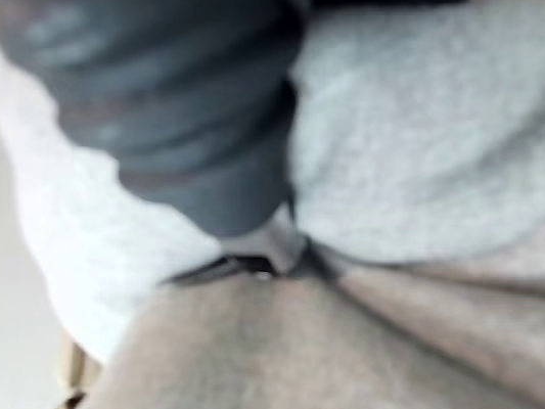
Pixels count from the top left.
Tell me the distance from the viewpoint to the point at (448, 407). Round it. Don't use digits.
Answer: Two inches.
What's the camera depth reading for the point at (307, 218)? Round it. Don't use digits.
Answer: Three inches.
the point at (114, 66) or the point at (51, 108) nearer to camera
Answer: The point at (114, 66).
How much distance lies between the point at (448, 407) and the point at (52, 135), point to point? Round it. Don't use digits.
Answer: Four inches.
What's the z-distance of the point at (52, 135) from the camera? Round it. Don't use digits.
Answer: Three inches.
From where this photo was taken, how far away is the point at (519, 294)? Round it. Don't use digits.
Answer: Two inches.
